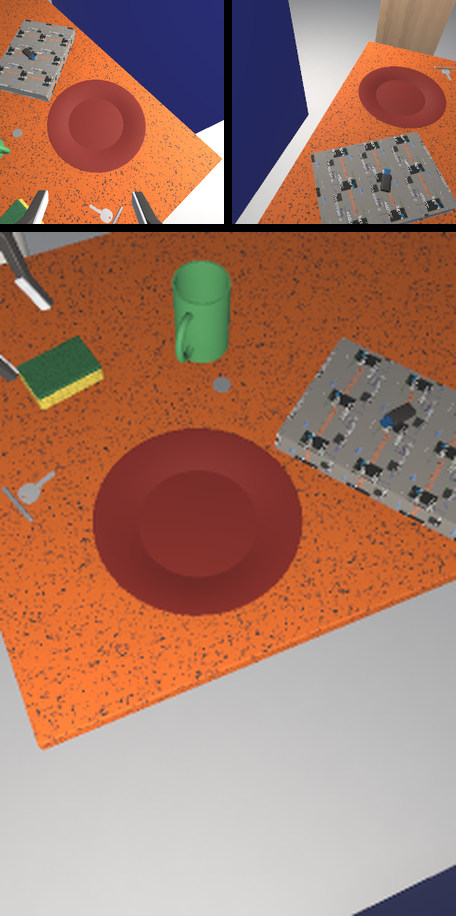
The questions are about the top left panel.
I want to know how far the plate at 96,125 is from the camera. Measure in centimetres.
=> 42.3cm.
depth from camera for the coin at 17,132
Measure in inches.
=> 15.4in.
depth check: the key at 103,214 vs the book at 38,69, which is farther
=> The book.
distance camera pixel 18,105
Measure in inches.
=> 16.6in.
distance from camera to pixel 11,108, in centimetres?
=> 41.6cm.
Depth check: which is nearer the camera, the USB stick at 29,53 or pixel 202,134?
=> The USB stick at 29,53.
